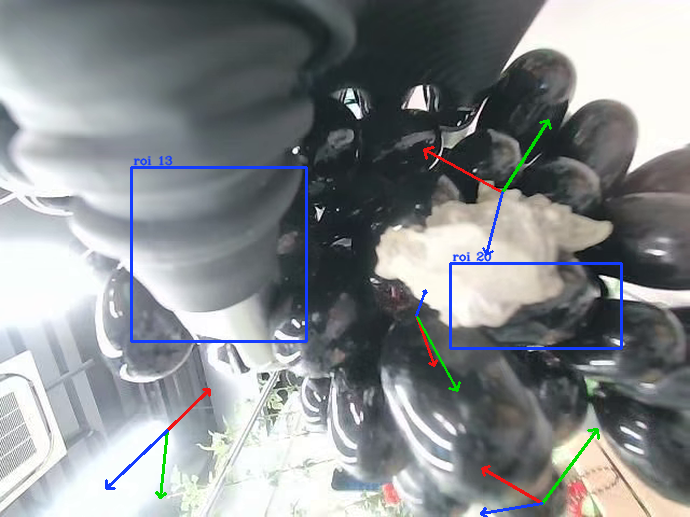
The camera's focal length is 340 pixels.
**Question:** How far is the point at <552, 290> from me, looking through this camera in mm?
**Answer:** Approx. 59 mm

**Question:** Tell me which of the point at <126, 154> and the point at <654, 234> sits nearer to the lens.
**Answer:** The point at <126, 154>

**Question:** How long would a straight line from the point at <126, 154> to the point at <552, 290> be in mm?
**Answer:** Approx. 69 mm

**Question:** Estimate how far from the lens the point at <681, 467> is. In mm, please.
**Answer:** Approx. 62 mm

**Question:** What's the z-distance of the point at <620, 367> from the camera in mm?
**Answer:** Approx. 63 mm

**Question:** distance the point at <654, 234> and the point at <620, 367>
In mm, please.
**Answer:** Approx. 26 mm

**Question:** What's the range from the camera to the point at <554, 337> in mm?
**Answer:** Approx. 64 mm

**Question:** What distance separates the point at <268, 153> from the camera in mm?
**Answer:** Approx. 49 mm

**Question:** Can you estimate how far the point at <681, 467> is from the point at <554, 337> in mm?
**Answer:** Approx. 35 mm

